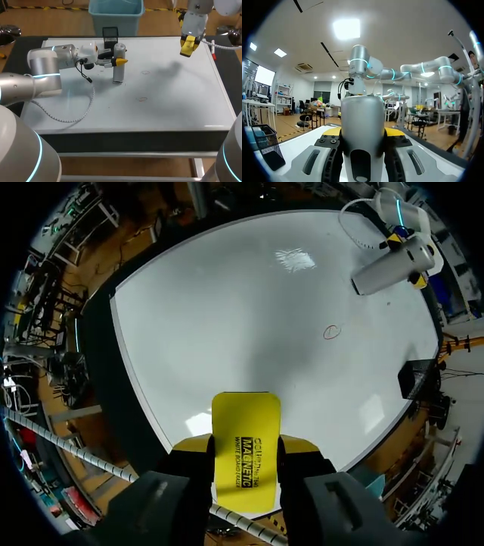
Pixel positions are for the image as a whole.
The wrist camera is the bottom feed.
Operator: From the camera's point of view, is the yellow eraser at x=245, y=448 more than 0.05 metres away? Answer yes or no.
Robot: yes
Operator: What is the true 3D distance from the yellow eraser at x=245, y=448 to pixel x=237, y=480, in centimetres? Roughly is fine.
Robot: Looks like 3 centimetres.
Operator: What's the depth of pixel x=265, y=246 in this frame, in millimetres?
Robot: Close to 242 millimetres.
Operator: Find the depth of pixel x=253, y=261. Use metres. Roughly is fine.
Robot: 0.24 metres or so.
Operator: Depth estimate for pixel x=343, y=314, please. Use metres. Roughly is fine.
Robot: Looks like 0.24 metres.
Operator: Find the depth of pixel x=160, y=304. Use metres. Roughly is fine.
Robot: Roughly 0.24 metres from the viewpoint.
